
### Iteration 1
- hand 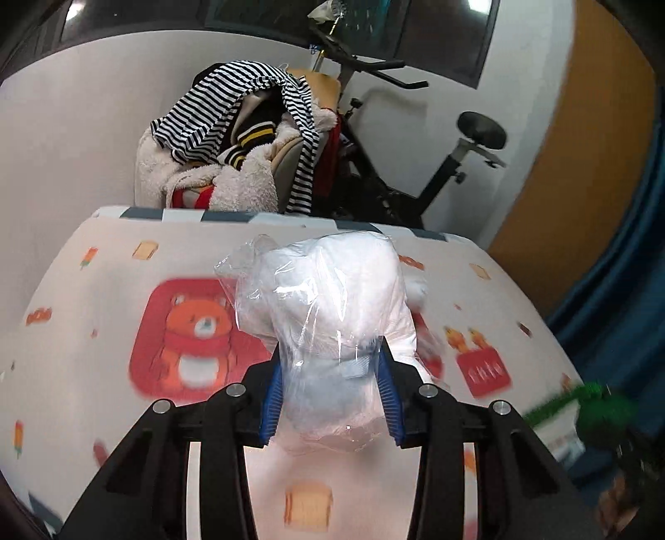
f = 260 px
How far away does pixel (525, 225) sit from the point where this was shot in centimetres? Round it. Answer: 51
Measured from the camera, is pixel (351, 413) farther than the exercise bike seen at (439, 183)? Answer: no

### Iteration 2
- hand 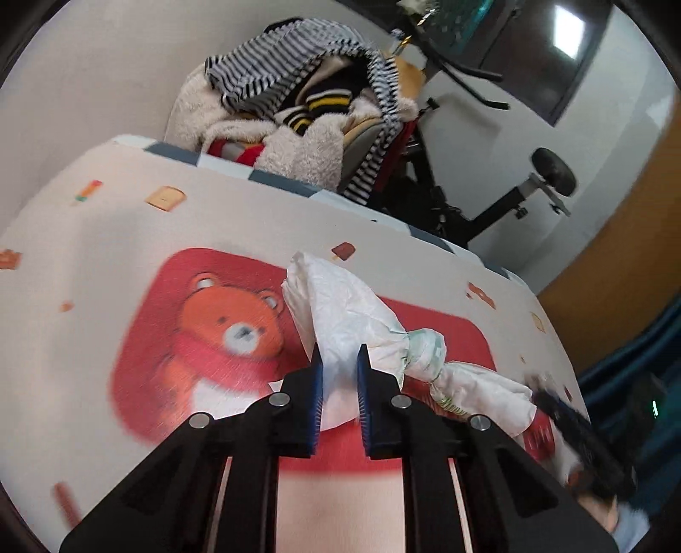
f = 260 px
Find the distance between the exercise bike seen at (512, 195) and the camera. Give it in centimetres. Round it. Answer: 72
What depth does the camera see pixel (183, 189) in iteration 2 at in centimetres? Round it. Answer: 26
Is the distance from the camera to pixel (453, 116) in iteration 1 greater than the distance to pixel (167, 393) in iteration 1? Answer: yes
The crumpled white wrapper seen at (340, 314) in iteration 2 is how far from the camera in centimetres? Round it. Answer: 14
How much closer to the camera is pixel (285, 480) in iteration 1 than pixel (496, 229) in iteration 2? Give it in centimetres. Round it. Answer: 84
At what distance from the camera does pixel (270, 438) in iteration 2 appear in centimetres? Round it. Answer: 6
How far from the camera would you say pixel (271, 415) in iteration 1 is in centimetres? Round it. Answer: 7
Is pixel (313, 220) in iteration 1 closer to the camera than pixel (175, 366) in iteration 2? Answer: no
